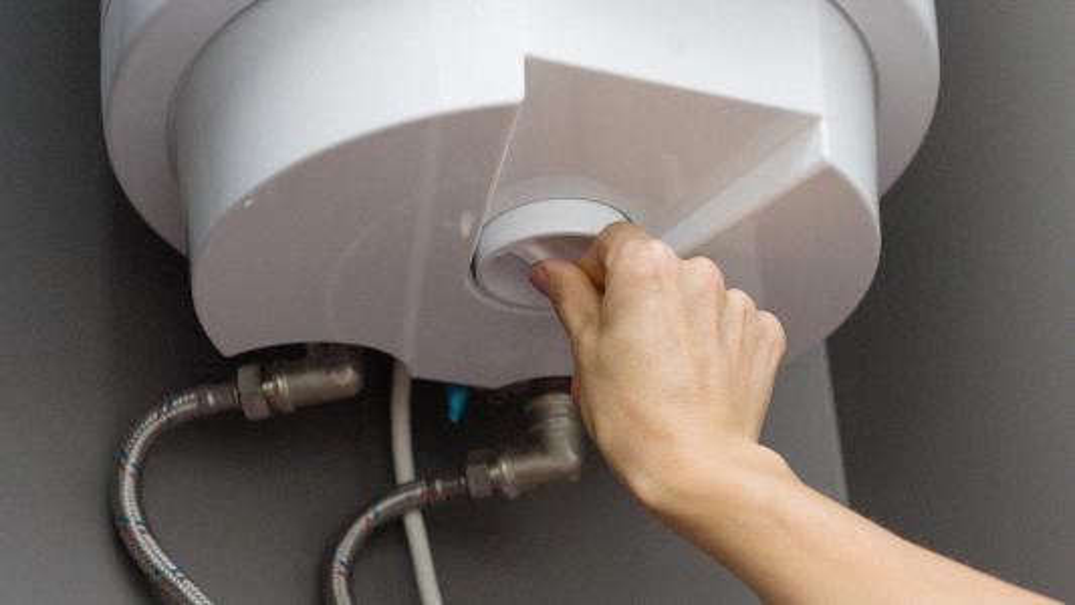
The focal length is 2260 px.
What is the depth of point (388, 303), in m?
0.870
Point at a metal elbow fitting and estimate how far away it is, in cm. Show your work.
Pixel: (299, 382)
Edges: (239, 396), (360, 368)
Size in pixels = √((360 − 239)² + (396 − 368)²) = 124 px
Physical size ≈ 5.1 cm
Distance from the camera = focal length × physical size ÷ size in pixels = 2260 × 5.1 ÷ 124 = 93.0 cm
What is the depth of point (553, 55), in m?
0.775
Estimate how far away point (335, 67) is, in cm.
77.7
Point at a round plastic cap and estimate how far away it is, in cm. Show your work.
Pixel: (535, 245)
Edges: (479, 281), (604, 204)
Size in pixels = √((604 − 479)² + (281 − 204)²) = 147 px
Physical size ≈ 5.5 cm
Distance from the camera = focal length × physical size ÷ size in pixels = 2260 × 5.5 ÷ 147 = 84.6 cm
